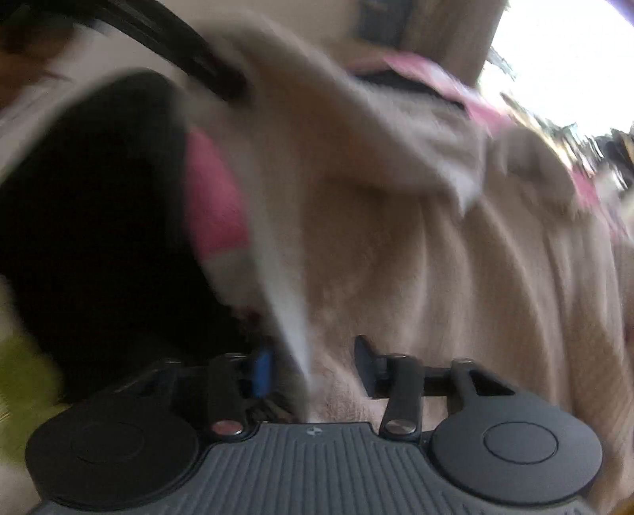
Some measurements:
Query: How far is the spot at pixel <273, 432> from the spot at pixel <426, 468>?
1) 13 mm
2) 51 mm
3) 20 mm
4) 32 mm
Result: 4
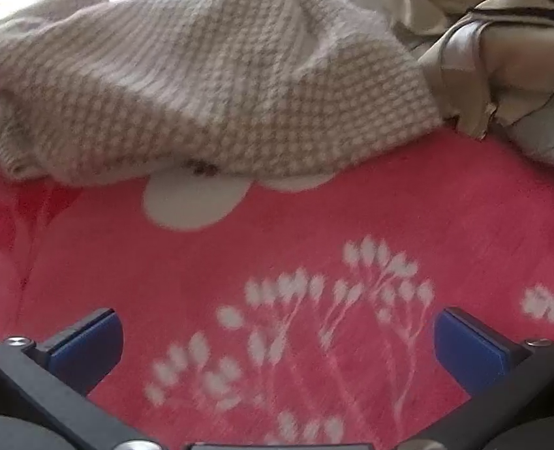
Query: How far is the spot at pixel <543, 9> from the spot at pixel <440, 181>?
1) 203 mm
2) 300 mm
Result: 1
